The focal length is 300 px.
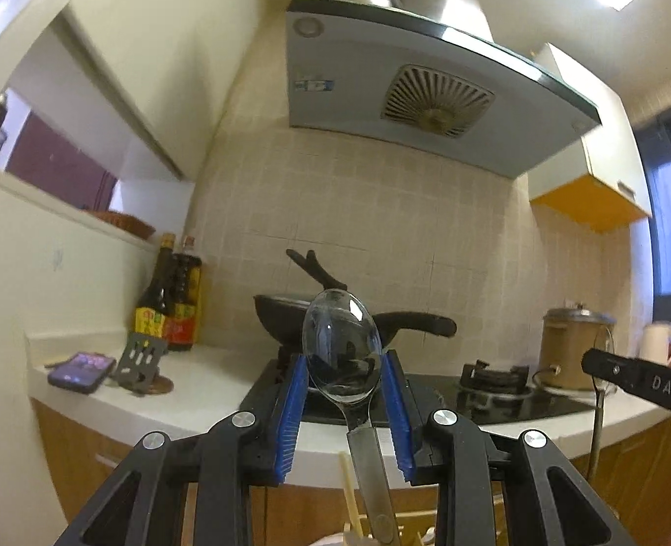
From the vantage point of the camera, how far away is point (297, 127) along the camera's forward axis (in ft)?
3.142

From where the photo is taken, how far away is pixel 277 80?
0.977 metres

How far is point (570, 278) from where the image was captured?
1.004 m

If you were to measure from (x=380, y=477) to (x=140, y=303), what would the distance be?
2.072 ft

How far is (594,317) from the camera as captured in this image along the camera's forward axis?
62.5 cm

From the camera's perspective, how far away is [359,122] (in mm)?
930

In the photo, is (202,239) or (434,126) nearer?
(434,126)

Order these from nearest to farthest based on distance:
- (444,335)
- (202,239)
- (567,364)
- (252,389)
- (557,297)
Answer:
(444,335)
(252,389)
(567,364)
(202,239)
(557,297)

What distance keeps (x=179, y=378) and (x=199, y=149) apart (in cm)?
72.2

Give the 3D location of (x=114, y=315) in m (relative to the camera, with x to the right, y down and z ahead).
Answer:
(-0.483, 0.086, 0.525)

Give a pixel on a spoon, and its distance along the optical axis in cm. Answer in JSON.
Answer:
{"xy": [341, 350], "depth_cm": 12.8}

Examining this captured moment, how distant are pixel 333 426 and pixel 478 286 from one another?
781 mm

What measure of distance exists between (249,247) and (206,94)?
1.706ft

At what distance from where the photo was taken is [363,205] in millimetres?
946

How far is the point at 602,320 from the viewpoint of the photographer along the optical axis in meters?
0.613

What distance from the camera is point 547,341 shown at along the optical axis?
75.0 centimetres

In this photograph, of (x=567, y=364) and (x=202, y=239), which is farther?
(x=202, y=239)

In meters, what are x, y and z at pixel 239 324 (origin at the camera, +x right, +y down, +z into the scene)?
(-0.288, 0.151, 0.867)
